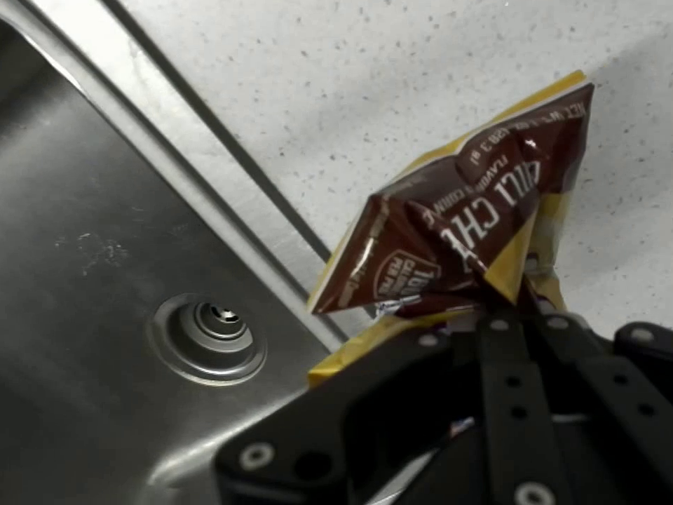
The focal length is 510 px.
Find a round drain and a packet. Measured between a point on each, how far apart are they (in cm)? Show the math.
Round drain: at (207, 344), depth ≈ 54.9 cm
Packet: at (453, 233), depth ≈ 13.1 cm
Offset in the image plane ≈ 25.0 cm
Depth offset = 54.9 − 13.1 = 41.8 cm
Straight-line distance = √(offset in the image plane² + depth offset²) = √(25.0² + 41.8²) = 48.7 cm
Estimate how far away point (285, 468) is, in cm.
8.2
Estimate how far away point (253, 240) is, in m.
0.30
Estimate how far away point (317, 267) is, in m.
0.31
